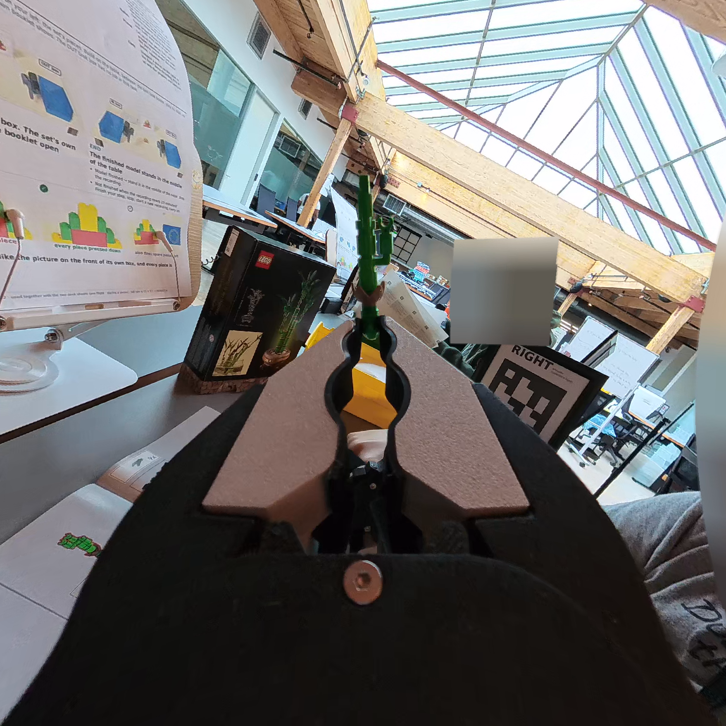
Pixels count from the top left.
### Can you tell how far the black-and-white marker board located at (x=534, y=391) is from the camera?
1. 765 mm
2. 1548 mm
1

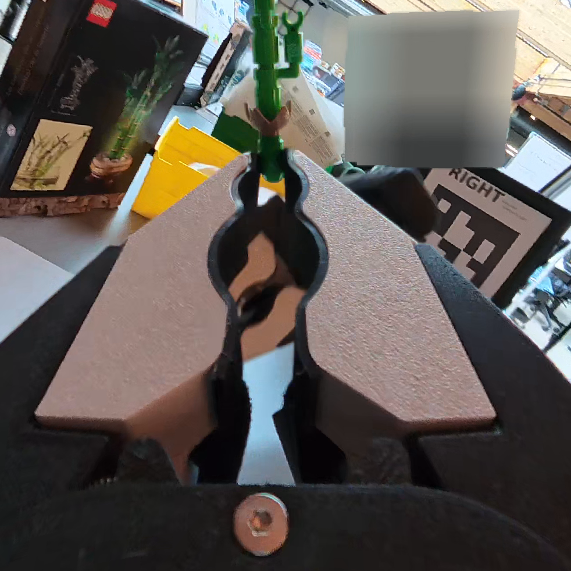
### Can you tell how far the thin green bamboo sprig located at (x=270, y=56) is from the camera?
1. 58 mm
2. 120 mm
2

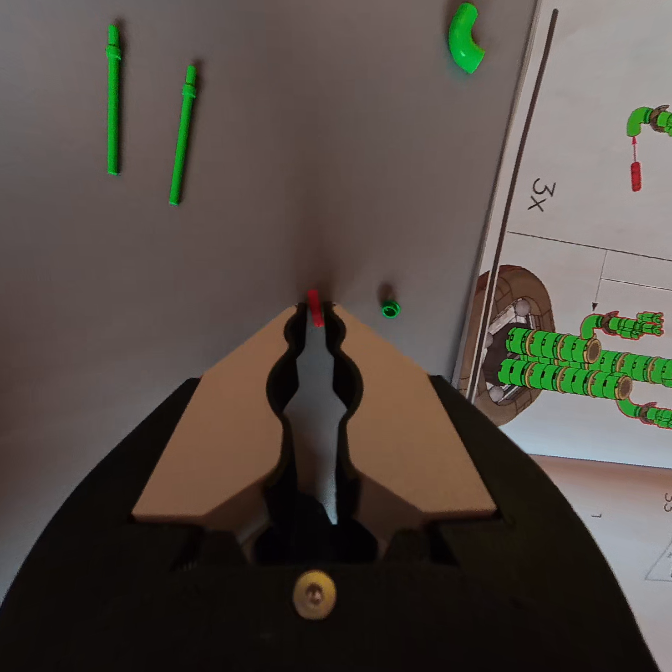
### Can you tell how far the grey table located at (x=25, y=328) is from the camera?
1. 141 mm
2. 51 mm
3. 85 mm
1

